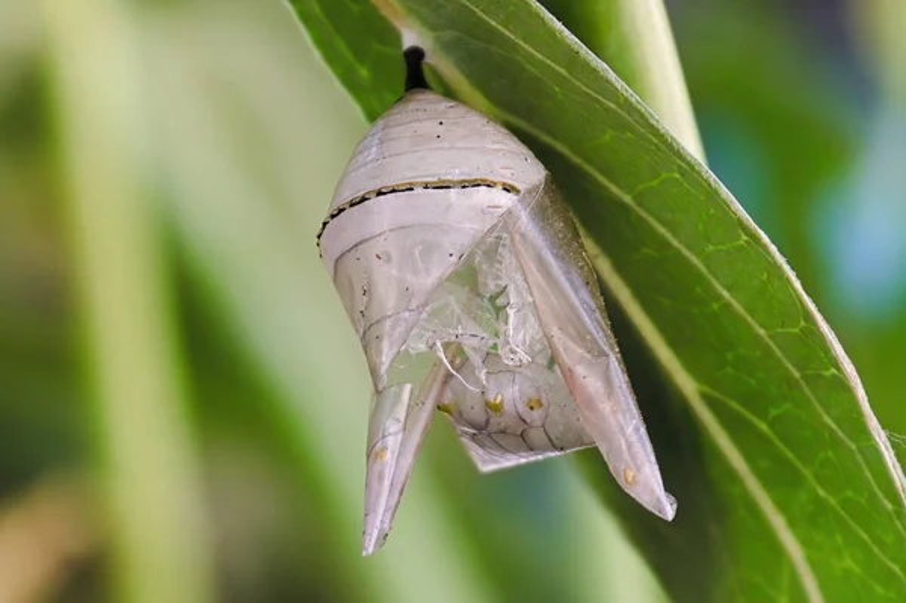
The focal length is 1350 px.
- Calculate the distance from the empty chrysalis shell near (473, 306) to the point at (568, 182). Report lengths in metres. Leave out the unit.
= 0.009
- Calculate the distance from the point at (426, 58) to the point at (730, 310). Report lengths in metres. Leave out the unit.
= 0.022
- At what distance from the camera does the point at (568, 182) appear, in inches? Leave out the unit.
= 2.9
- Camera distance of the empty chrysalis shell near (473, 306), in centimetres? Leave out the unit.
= 7.7
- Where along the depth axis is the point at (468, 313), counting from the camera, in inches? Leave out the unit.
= 3.0
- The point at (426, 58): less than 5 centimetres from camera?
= No.
